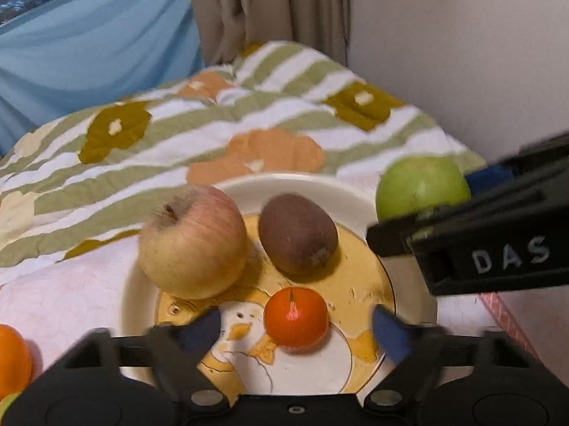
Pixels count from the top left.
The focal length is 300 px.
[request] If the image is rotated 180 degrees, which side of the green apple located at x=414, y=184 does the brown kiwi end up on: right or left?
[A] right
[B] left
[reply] [A] right
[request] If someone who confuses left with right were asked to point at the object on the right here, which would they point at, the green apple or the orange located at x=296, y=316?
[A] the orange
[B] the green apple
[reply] [A] the orange
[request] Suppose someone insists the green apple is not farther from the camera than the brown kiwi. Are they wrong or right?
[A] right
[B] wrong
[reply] [A] right
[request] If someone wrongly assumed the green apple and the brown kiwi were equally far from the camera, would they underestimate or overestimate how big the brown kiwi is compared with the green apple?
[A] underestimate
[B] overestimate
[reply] [A] underestimate
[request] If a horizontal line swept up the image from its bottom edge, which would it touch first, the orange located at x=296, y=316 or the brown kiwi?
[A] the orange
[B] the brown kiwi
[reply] [A] the orange
